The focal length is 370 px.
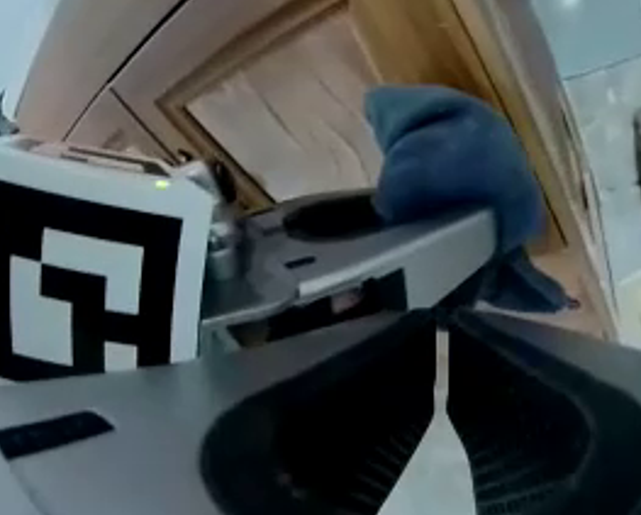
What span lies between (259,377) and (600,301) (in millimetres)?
339

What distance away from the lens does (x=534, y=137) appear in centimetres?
17.0

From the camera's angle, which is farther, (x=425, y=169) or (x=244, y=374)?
(x=425, y=169)

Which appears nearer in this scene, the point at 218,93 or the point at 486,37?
the point at 486,37

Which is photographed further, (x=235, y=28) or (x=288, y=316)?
(x=235, y=28)

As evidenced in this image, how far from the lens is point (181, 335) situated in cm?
9.9

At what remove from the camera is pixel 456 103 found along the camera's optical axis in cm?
14.1

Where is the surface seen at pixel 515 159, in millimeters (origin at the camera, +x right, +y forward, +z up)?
(86, 144, 40)

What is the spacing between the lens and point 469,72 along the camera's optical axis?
6.03 inches

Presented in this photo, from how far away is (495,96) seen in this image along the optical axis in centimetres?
15.8

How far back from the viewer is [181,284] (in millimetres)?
95

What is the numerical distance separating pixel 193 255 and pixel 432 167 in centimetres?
9.9

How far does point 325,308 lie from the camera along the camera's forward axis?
12.5cm

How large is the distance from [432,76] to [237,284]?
0.442ft

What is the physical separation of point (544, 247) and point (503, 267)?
9.1cm

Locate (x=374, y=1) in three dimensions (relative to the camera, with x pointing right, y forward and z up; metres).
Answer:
(0.019, 0.143, 0.117)

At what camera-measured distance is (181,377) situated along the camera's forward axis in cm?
7.7

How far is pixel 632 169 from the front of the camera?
0.525 metres

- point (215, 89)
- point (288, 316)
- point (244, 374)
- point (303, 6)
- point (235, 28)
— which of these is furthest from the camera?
point (215, 89)

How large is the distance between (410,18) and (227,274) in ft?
0.438

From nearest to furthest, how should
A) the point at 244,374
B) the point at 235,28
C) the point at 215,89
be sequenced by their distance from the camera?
1. the point at 244,374
2. the point at 235,28
3. the point at 215,89

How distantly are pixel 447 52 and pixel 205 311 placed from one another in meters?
0.148

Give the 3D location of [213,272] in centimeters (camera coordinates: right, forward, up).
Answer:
(-3.2, 11.7, -0.5)
